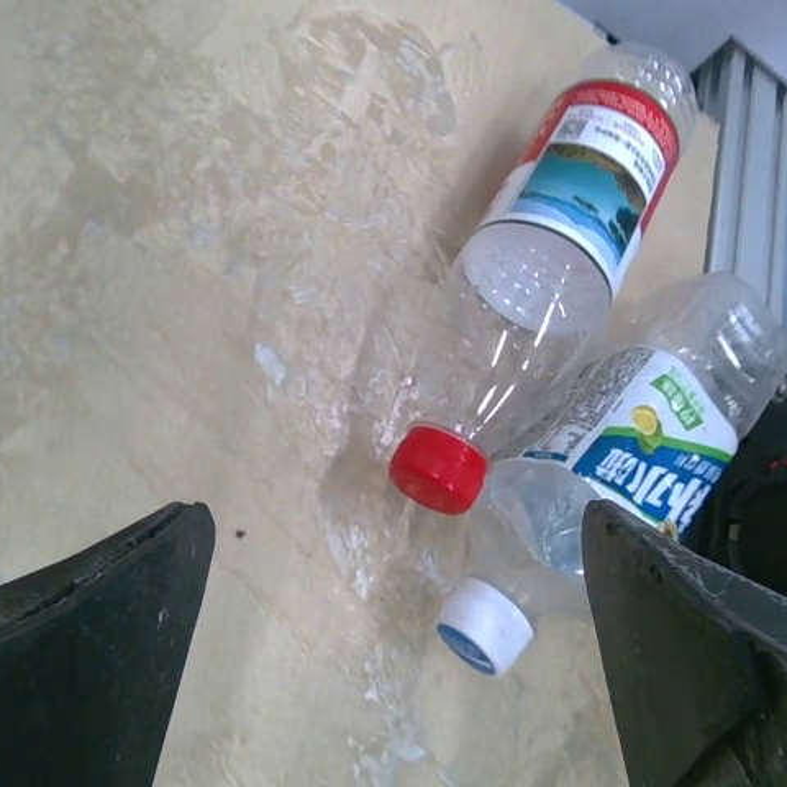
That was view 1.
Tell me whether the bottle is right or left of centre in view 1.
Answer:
right
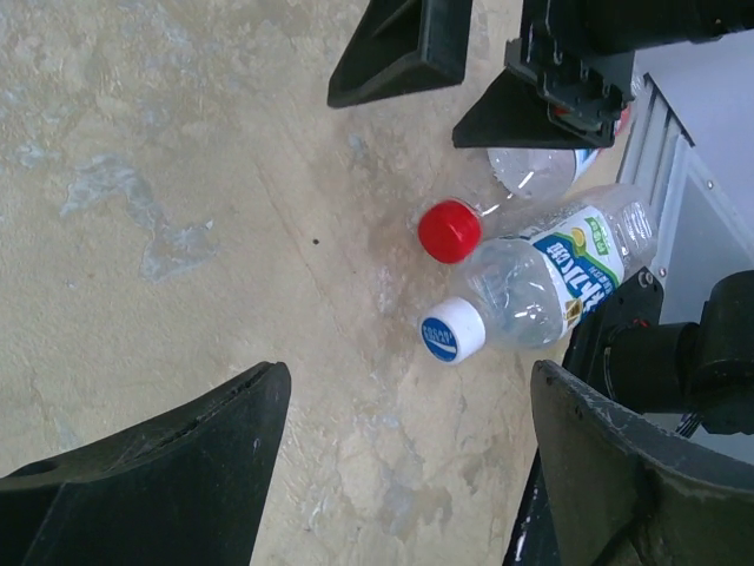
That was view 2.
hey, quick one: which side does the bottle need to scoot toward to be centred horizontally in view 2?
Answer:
left
